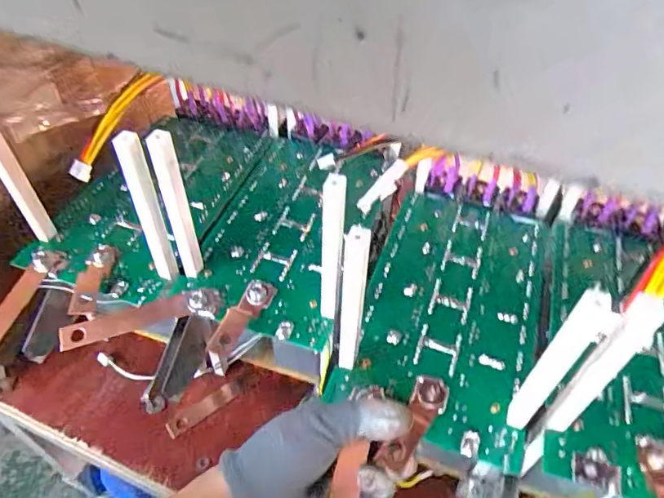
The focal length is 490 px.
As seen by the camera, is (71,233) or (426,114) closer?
(426,114)

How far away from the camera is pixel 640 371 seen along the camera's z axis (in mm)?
349

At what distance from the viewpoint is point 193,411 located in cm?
50.4

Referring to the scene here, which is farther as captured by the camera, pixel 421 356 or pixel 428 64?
pixel 421 356

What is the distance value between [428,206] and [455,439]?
218 mm

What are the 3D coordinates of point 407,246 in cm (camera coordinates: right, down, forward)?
(6.5, -0.2, 42.5)

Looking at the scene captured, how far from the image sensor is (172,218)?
0.37 m

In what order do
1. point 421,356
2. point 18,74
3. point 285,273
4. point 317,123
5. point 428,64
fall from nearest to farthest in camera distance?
1. point 428,64
2. point 421,356
3. point 285,273
4. point 18,74
5. point 317,123

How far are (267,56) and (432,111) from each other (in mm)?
28

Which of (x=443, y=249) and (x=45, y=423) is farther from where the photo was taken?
(x=45, y=423)

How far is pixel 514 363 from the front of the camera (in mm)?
350

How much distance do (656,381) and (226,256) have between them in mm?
333

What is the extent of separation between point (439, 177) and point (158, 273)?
273 mm

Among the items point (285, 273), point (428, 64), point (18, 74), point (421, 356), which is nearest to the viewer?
point (428, 64)

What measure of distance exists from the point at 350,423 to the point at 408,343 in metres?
0.09

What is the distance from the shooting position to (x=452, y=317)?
1.237 feet

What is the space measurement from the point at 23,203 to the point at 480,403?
385 mm

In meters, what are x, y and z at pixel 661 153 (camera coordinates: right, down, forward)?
(0.045, -0.013, 0.068)

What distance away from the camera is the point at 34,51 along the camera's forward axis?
0.45 meters

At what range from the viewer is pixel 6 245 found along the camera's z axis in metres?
0.48

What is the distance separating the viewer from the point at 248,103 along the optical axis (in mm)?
544

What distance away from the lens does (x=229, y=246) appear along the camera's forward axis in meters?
0.42

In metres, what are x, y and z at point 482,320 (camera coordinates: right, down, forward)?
(0.115, 0.054, 0.377)
